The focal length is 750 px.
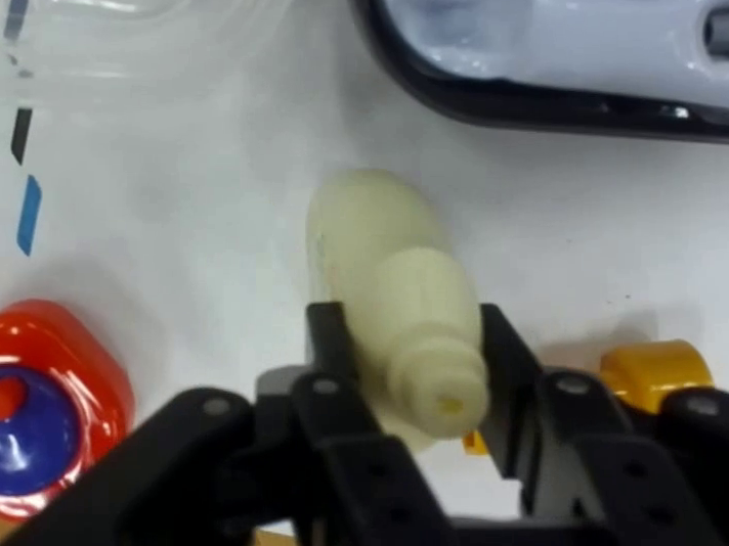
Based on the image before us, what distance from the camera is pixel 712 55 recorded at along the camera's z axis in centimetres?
16.9

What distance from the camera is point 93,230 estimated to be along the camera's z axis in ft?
0.658

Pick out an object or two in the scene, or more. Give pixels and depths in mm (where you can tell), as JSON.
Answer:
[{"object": "bottle", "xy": [390, 282], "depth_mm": 155}, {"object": "case", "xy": [599, 46], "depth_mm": 160}, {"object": "see-through lid", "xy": [170, 15]}]

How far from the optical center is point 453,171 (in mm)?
215

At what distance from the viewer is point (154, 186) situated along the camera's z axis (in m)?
0.200

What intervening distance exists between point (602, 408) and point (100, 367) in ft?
0.415

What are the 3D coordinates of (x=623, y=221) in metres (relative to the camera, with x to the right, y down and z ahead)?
(0.074, -0.015, 0.230)

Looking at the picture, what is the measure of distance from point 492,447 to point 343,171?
9.0 centimetres

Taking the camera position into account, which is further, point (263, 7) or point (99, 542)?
point (263, 7)

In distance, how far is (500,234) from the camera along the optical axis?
0.735 feet

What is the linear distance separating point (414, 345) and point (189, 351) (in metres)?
0.097

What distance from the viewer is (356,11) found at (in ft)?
0.510

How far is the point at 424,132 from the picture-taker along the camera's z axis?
0.210 meters

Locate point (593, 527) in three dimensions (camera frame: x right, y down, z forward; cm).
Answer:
(2.8, 3.1, 9.7)

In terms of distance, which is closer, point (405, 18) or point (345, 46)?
point (405, 18)

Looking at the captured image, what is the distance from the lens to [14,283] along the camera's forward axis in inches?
7.88

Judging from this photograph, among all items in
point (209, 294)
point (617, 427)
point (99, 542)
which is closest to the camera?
point (99, 542)

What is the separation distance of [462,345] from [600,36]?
70mm
